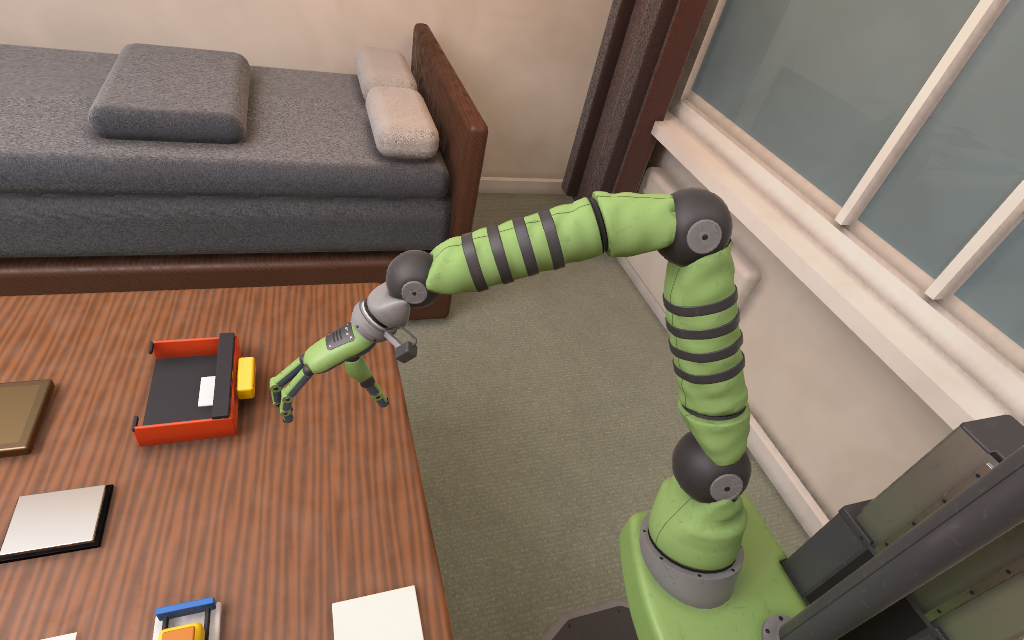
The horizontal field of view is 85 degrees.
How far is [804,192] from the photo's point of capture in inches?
81.52

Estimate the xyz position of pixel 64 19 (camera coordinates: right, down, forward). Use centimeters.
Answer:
(-193.8, -130.1, 240.8)

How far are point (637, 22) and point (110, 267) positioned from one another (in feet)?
7.806

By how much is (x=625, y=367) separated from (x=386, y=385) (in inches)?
61.58

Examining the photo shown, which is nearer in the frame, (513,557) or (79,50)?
(513,557)

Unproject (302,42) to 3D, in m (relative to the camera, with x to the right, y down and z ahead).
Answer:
(-1.029, -1.364, 2.733)

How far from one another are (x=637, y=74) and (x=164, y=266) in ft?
6.773

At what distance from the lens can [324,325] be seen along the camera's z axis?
51.93 inches

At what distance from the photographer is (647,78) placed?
2471 mm

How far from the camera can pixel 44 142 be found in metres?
1.758

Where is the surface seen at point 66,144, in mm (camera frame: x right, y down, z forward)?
(-1420, -559, 1773)

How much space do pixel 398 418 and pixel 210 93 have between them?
1.575 metres

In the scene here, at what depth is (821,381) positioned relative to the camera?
80.74 inches

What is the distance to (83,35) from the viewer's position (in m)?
2.465

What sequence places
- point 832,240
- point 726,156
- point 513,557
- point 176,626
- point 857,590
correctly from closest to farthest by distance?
point 857,590
point 176,626
point 513,557
point 832,240
point 726,156

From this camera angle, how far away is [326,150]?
81.22 inches

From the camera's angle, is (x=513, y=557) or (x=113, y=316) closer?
(x=113, y=316)

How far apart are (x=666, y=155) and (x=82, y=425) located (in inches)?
103.05

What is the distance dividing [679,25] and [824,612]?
2250 millimetres

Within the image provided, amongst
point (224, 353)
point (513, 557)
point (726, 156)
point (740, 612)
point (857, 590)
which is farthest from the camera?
point (726, 156)

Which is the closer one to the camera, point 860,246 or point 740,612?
point 740,612

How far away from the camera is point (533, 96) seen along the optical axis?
3.274m

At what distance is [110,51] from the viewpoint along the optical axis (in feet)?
8.310
